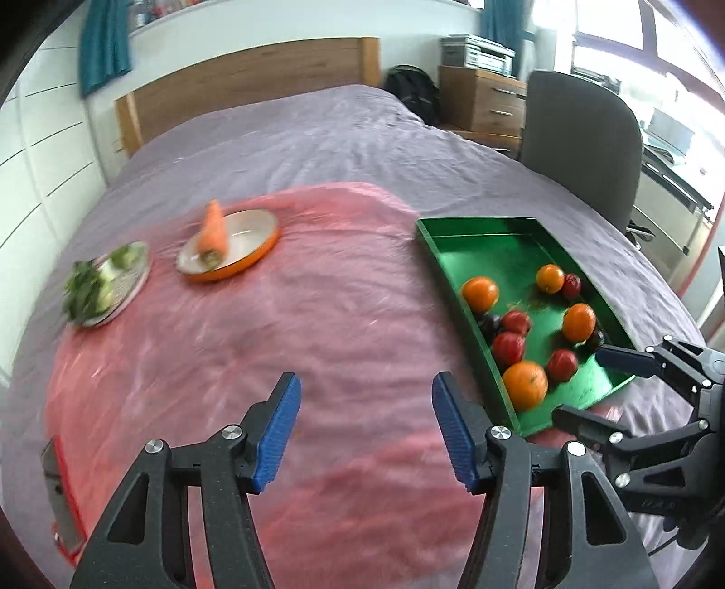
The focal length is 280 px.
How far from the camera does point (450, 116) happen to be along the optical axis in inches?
55.89

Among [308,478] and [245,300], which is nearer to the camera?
[308,478]

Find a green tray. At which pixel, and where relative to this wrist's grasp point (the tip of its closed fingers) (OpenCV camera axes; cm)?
[493, 229], offset (20.2, -15.4, 25.8)

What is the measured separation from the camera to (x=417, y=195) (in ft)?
1.581

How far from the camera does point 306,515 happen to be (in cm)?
15.5

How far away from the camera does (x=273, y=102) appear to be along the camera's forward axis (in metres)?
0.983

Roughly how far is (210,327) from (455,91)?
184.0 centimetres

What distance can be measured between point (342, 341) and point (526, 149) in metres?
0.794

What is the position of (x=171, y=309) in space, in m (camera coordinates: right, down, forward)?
(-0.256, 0.004, 0.308)

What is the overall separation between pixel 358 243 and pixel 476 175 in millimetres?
400

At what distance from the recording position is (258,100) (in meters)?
1.127

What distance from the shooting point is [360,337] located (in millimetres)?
261

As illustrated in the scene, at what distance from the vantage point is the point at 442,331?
0.882 ft

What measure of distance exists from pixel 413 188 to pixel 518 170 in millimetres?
353

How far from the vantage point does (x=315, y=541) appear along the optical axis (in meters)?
0.141

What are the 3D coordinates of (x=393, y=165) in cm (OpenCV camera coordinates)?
(7.1, -32.9, 59.4)

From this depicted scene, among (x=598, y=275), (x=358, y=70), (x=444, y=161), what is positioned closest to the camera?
(x=598, y=275)

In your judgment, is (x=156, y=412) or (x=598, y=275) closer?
(x=156, y=412)
